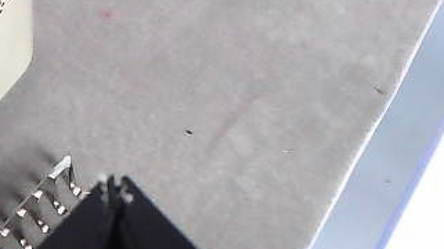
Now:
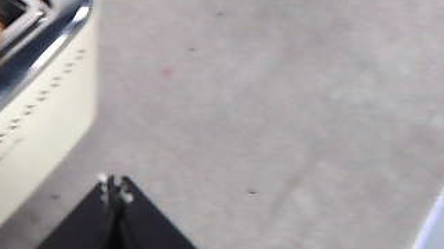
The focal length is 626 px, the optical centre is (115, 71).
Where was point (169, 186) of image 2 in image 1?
[108, 128]
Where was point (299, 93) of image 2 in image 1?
[238, 34]
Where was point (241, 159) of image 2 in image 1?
[180, 100]
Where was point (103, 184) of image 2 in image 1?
on the gripper
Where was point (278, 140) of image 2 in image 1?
[216, 81]
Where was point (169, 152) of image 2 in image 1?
[108, 95]
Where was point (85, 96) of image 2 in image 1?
[19, 37]
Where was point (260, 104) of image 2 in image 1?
[199, 45]
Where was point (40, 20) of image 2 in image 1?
out of view
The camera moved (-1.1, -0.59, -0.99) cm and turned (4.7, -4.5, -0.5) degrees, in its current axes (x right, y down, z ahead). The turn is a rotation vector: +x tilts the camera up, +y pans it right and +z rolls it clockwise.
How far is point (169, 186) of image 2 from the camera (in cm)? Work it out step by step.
Match in image 1: (108, 128)
Lens distortion: small
Without the rotation = (108, 128) rotated by (-4.7, 4.5, 0.5) degrees = (157, 181)
Shift in x = 157 − 169 = -12 px
Pixels from centre = 157 − 115 = 42 px
Depth = (focal length × move right − pixels from centre × move ahead) / shift = (626 × (-1.1) − 42 × (-0.99)) / (-12) = (-688.6 − (-41.58)) / (-12) = -647.02 / (-12) = 53.9 cm
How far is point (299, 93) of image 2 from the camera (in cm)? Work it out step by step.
Match in image 1: (238, 34)
Lens distortion: small
Without the rotation = (238, 34) rotated by (-4.7, 4.5, 0.5) degrees = (290, 87)
Shift in x = 290 − 299 = -9 px, too small to triangulate
Depth ≈ 58.6 cm
